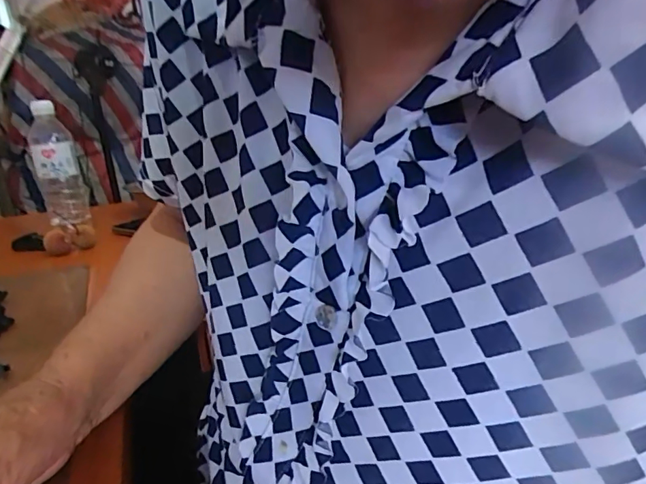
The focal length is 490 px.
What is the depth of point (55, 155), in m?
0.769
